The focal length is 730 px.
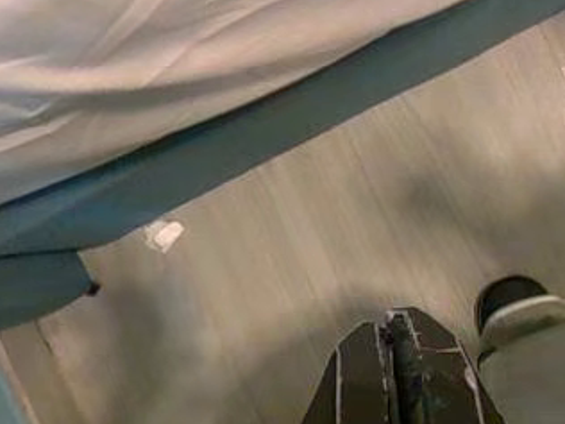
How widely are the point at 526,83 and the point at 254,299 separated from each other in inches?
12.51

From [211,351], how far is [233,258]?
3.74 inches

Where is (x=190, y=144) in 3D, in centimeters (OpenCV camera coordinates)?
(-5.9, -4.5, 49.4)

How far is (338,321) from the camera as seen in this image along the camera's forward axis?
67.6cm

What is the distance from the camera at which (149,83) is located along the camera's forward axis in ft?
1.233

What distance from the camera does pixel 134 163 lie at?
49.4cm

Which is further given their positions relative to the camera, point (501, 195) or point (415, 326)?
point (501, 195)

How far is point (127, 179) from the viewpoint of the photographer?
509 millimetres

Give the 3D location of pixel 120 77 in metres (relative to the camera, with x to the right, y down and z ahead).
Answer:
(-0.077, -0.065, 0.366)

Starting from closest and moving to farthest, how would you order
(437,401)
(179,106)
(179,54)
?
(437,401) → (179,54) → (179,106)

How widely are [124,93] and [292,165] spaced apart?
320 mm

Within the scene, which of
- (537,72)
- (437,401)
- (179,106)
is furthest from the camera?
(537,72)

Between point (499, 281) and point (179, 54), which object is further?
point (499, 281)

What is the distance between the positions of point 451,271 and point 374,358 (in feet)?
1.882

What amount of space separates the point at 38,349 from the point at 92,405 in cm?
8.0

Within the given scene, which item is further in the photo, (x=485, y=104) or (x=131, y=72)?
(x=485, y=104)

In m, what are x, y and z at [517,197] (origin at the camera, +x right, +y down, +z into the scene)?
(0.208, -0.014, 0.627)

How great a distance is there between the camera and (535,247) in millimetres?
622

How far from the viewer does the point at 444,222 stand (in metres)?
0.645

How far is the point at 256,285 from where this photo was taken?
2.295ft

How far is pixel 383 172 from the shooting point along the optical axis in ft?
2.168

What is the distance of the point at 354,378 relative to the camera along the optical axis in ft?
0.277

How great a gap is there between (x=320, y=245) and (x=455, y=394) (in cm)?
60.2
